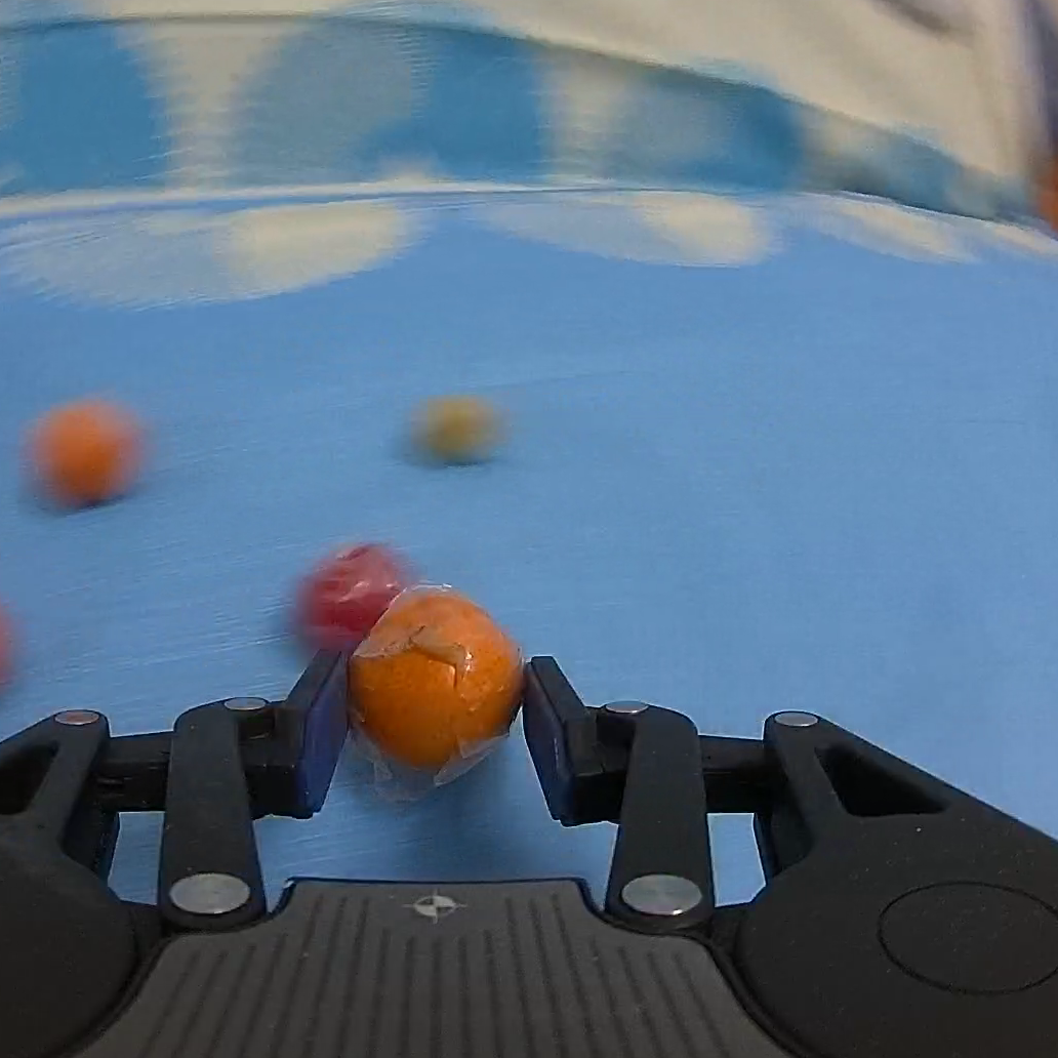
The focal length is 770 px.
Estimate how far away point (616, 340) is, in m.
0.376
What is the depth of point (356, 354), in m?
0.344
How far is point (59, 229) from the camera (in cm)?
44.1
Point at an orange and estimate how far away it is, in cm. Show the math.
Pixel: (435, 681)
Endpoints: (382, 750), (488, 616)
Size in the image = sqrt((488 - 382)^2 + (750 - 616)^2) = 171 px
True size: about 3.0 cm
Distance from the camera = focal length * true size / size in the image = 770 * 3.0 / 171 = 13.5 cm
